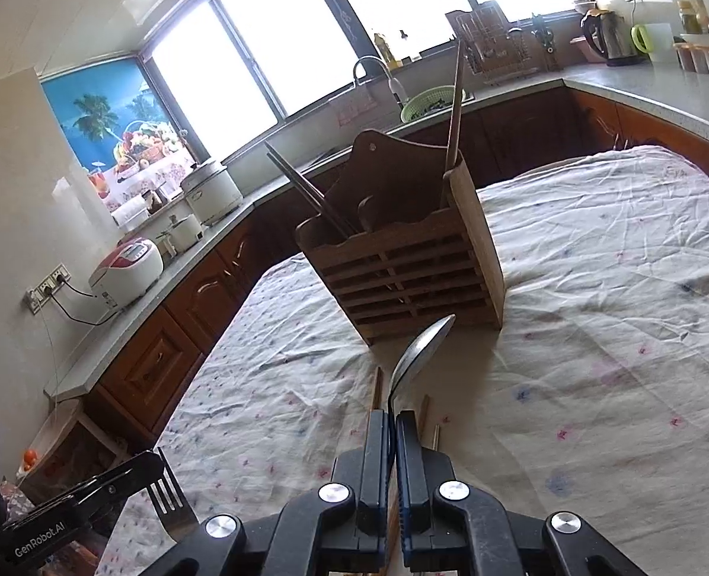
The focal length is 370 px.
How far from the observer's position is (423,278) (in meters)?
0.30

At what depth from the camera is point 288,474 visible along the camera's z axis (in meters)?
0.27

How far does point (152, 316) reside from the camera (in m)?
1.08

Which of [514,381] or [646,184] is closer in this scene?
[514,381]

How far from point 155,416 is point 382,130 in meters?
1.55

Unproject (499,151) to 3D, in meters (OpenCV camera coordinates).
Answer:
(0.530, -0.527, 1.232)

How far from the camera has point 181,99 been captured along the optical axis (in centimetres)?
216.9

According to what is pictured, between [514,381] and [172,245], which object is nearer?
[514,381]

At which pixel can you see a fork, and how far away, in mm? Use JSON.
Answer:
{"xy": [166, 496], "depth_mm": 182}

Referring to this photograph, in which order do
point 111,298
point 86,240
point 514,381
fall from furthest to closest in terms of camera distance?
point 86,240 → point 111,298 → point 514,381

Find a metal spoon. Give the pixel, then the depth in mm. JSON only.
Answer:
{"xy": [421, 354], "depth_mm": 122}

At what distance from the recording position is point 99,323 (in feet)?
4.37

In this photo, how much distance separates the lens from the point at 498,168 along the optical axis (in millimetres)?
1271

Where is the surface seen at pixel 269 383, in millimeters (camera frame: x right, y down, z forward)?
(-99, 107, 402)

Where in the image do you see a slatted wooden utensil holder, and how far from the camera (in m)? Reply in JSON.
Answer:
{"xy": [408, 268], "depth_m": 0.294}

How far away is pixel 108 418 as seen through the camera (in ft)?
2.96

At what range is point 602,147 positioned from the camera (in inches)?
34.97

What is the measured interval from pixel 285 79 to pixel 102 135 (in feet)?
3.82

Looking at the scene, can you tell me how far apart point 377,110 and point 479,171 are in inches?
29.97

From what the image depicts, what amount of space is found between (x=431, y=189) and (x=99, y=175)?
2071 millimetres
